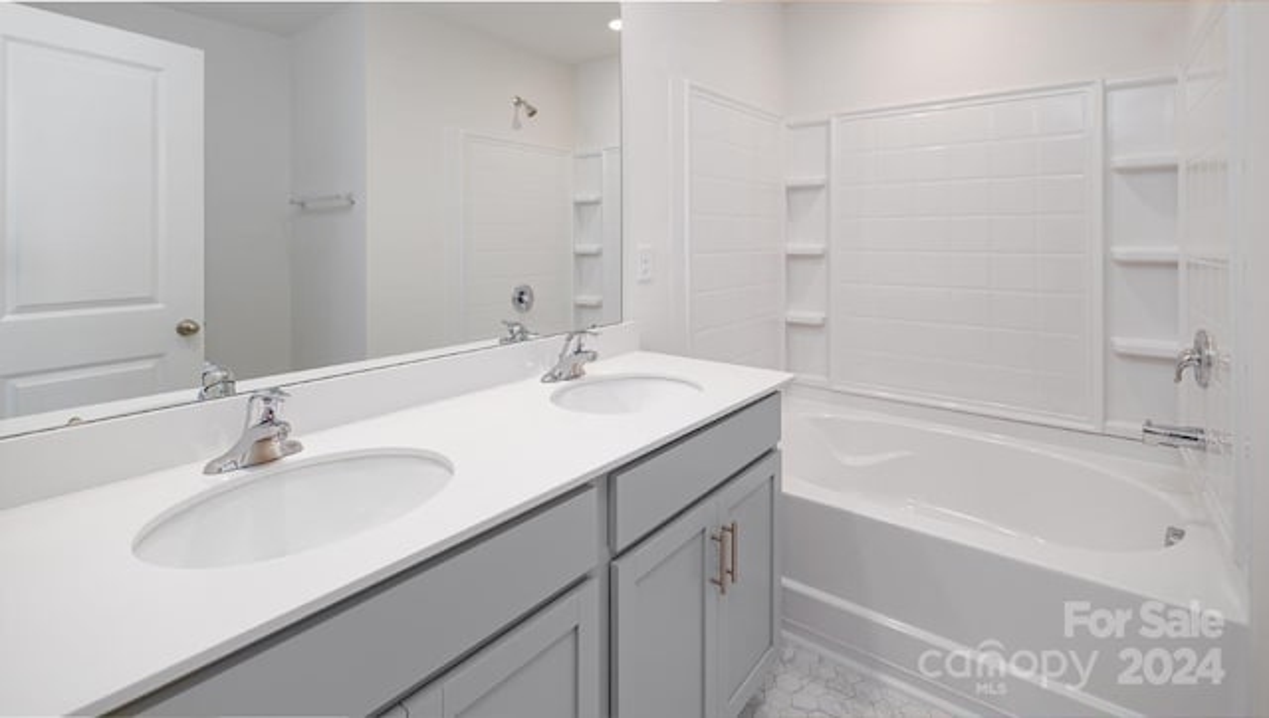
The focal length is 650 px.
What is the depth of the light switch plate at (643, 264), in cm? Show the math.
Opposite edges: (645, 244), (644, 283)
Real size ≈ 13.7 cm
Size in pixels = √((645 − 644)² + (283 − 244)²) = 39 px
Distance from the camera = focal length × real size / size in pixels = 650 × 13.7 / 39 = 228.3 cm
